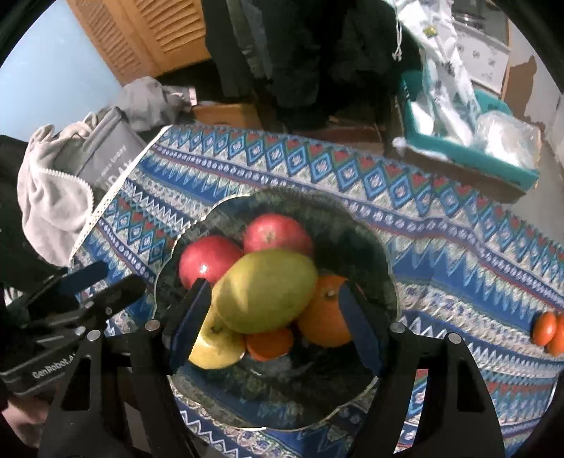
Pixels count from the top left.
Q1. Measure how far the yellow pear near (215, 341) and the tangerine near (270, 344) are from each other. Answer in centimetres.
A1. ~4.7 centimetres.

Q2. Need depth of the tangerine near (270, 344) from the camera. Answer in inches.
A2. ~6.6 inches.

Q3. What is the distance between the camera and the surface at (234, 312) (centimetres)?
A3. ~13.7 centimetres.

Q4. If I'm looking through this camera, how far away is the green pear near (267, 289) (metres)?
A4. ~0.135 metres.

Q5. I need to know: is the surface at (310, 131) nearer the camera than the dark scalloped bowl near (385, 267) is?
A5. No.

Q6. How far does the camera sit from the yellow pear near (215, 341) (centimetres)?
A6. ~15.3 centimetres.

